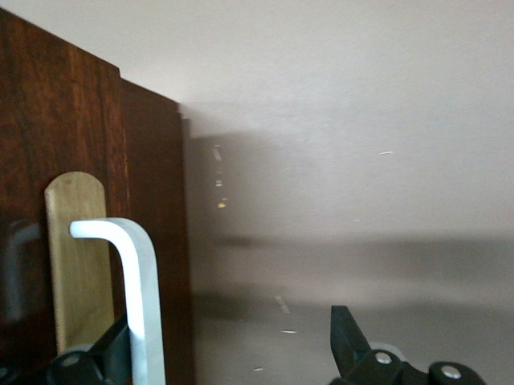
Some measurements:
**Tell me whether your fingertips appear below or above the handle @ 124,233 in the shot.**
Below.

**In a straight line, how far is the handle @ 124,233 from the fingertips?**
Roughly 7.5 cm.

